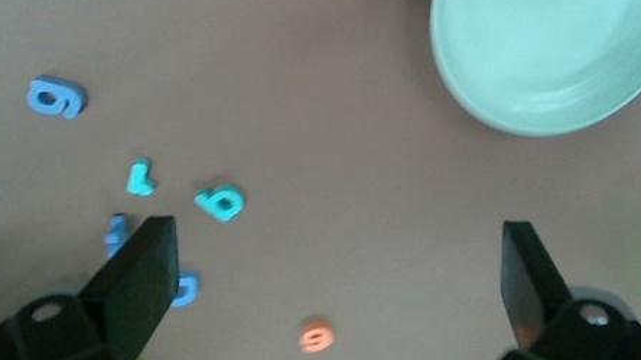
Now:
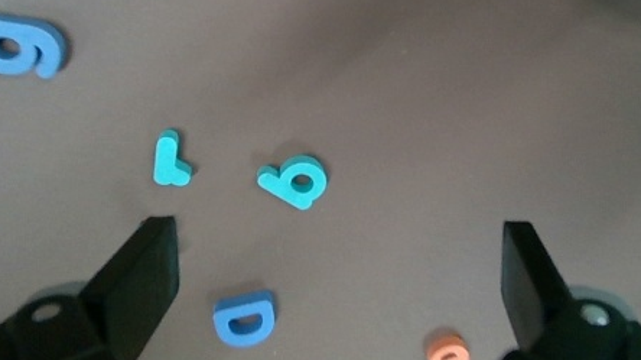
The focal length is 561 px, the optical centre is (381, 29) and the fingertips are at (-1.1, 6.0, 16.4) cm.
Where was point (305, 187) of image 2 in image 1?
[227, 207]
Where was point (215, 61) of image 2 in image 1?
[177, 118]
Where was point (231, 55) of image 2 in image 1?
[188, 116]
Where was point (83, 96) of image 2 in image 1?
[90, 132]
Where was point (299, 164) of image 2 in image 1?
[225, 191]
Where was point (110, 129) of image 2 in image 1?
[104, 153]
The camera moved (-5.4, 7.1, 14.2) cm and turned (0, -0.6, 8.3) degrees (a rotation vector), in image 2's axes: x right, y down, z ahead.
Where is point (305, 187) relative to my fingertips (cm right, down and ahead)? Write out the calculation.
Match in image 1: (227, 207)
Lens distortion: small
Corrected for the turn = (227, 207) rotated by (0, 0.6, -8.3) degrees = (260, 226)
Parallax in x = 260 - 305 = -45 px
Pixels from centre = 260 - 381 = -121 px
Depth = (focal length * move right - pixels from centre * move ahead) / parallax = (561 * (-5.4) - (-121) * 14.2) / (-45) = (-3029.4 - (-1718.2)) / (-45) = -1311.2 / (-45) = 29.1 cm
Right of the camera = (x - centre x) * depth / focal length = (305 - 381) * 29.1 / 561 = -3.9 cm
Down from the camera = (y - centre y) * depth / focal length = (187 - 29) * 29.1 / 561 = 8.2 cm
Offset = (right, down, depth) - fingertips = (-3.9, 8.2, 29.1) - (-1.1, 6.0, 16.4) = (-2.8, 2.2, 12.7) cm
Would the fingertips close on that exact spot? no
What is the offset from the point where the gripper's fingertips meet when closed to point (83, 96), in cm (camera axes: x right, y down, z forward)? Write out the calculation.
Match in image 1: (90, 132)
Lens distortion: small
Corrected for the turn = (90, 132) rotated by (0, 0.6, -8.3) degrees = (115, 172)
Parallax in y = 172 - 96 = 76 px
Pixels from centre = 172 - 29 = 143 px
Depth = (focal length * move down - pixels from centre * move ahead) / parallax = (561 * 7.1 - 143 * 14.2) / 76 = (3983.1 - 2030.6) / 76 = 1952.5 / 76 = 25.7 cm
Right of the camera ≈ -13.8 cm
Down from the camera ≈ 3.1 cm
Offset = (right, down, depth) - fingertips = (-13.8, 3.1, 25.7) - (-1.1, 6.0, 16.4) = (-12.7, -2.9, 9.3) cm
Would the fingertips close on that exact spot? no
